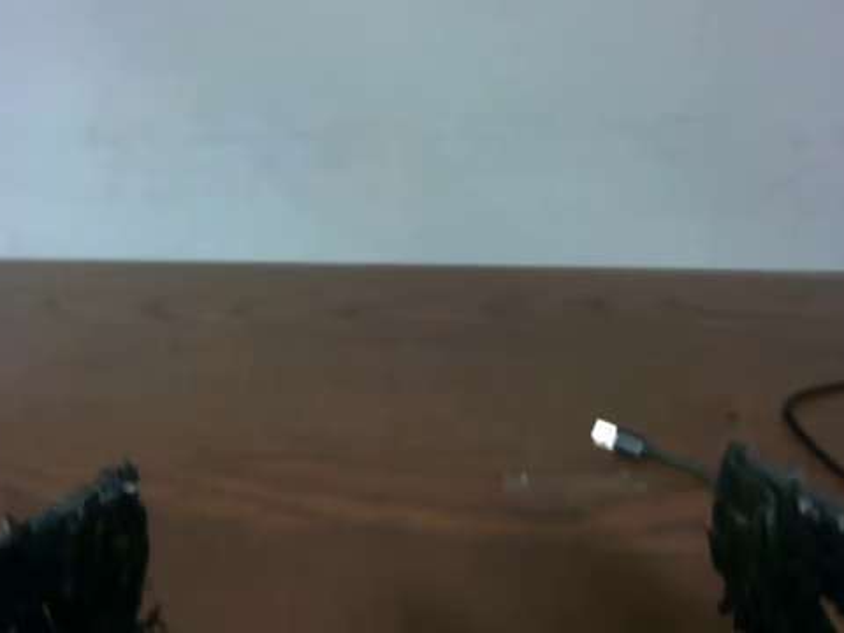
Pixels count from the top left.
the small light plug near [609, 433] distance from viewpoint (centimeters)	36.2
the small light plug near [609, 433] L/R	right
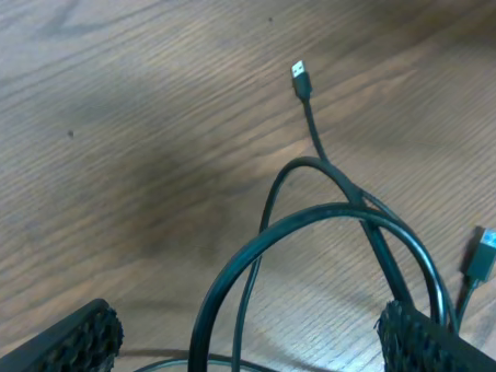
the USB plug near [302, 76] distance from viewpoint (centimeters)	31.3
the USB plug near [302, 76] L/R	right
